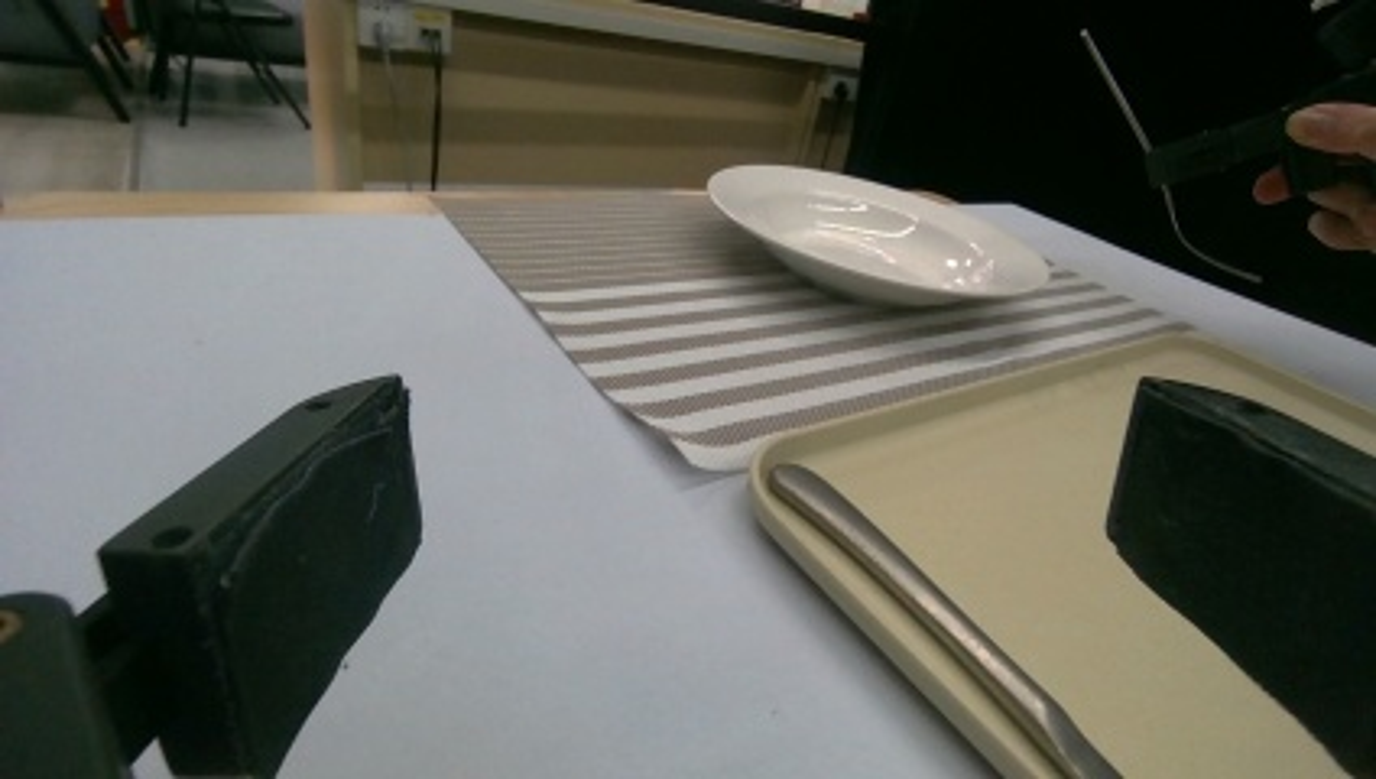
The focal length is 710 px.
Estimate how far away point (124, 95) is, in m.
2.84
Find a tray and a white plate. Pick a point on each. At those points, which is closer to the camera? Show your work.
Tray: at (978, 465), depth ≈ 27.9 cm
White plate: at (871, 238), depth ≈ 50.0 cm
Comparison: 27.9 < 50.0
Closer: tray
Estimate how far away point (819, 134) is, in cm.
205.3
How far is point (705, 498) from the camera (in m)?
0.23
